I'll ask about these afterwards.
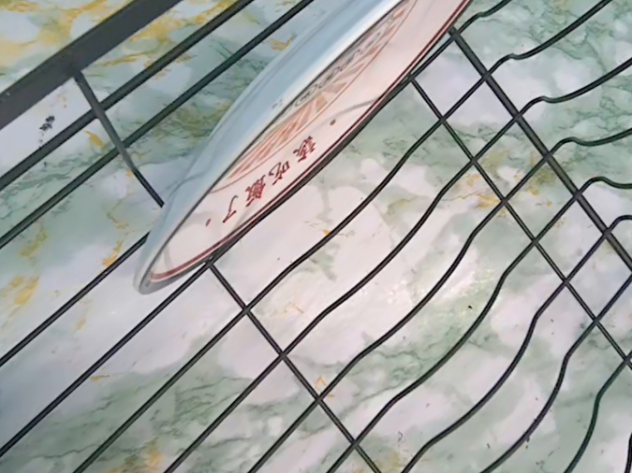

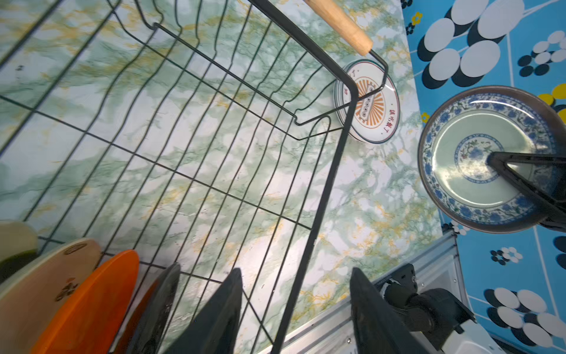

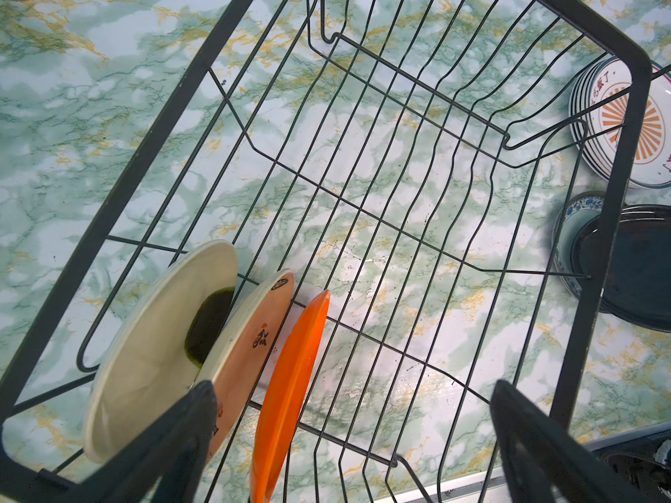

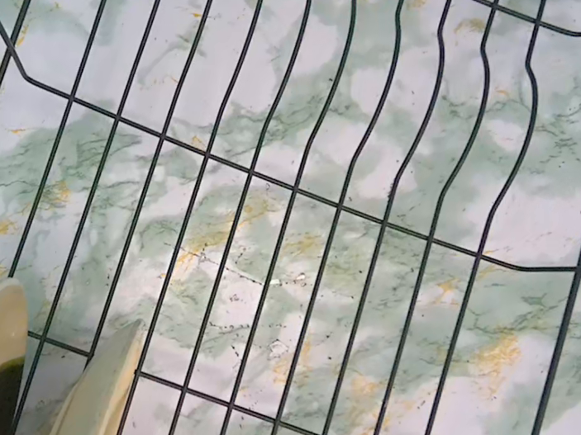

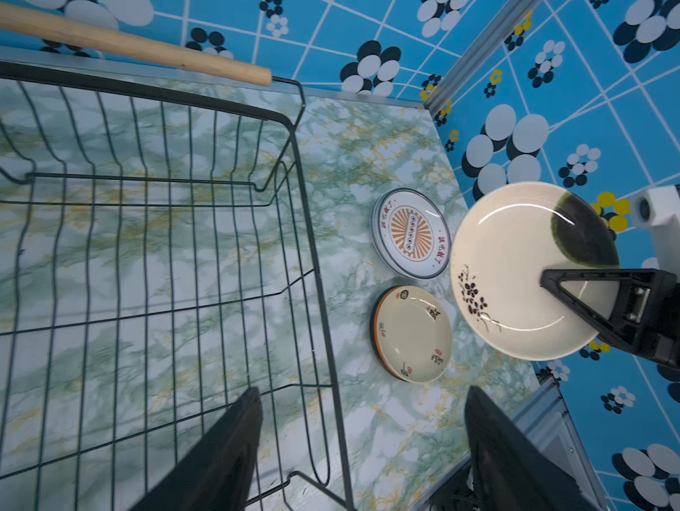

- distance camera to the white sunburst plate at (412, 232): 55.9 cm
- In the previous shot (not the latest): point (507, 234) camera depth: 38.2 cm
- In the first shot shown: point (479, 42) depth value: 34.9 cm
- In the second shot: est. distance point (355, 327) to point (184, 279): 31.2 cm
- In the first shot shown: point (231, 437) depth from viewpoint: 30.9 cm
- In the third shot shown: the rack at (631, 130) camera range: 21.6 cm
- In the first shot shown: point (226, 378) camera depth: 31.0 cm
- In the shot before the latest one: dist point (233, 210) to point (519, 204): 17.4 cm
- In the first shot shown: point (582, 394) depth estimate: 34.7 cm
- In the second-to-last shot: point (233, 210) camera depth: 32.5 cm
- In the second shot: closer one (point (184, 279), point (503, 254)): point (184, 279)
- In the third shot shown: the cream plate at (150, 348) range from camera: 20.3 cm
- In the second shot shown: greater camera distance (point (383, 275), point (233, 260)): point (383, 275)
